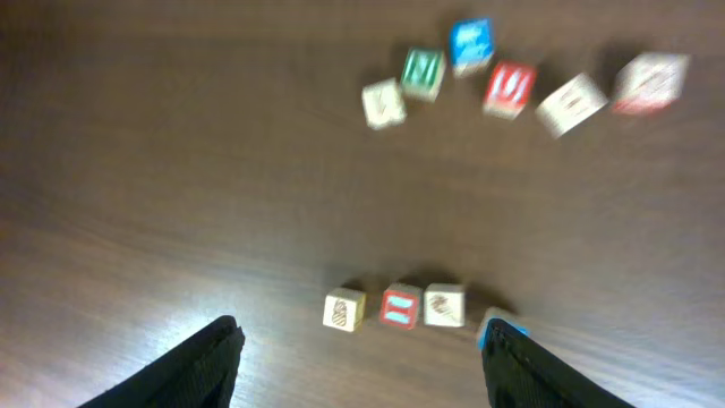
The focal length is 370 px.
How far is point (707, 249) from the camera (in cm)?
28.4
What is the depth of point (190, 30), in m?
0.436
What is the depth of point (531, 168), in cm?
32.2
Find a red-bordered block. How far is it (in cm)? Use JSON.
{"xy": [514, 75], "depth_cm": 29.8}
